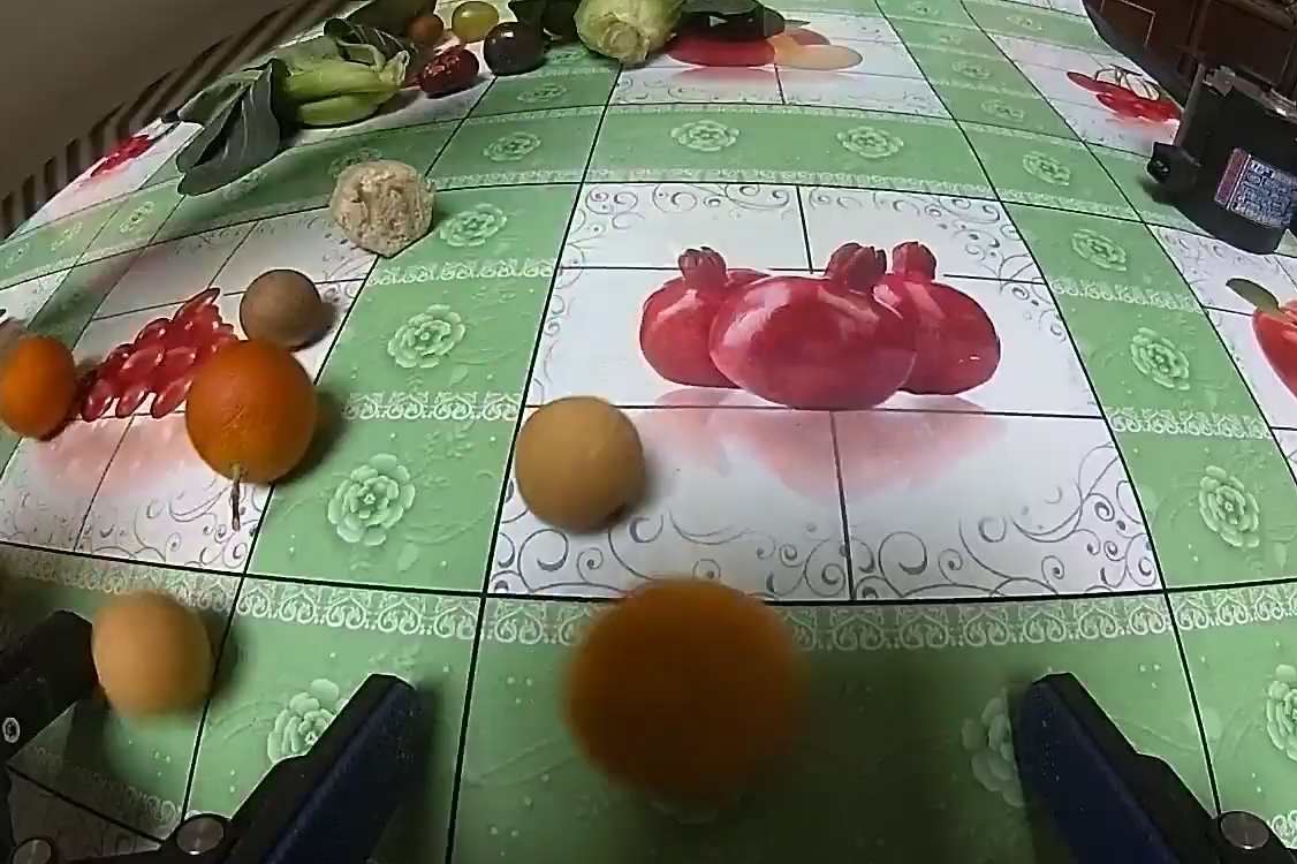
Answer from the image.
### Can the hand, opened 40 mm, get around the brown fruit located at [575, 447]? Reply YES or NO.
YES.

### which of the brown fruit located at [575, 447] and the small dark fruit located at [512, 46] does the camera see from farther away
small dark fruit

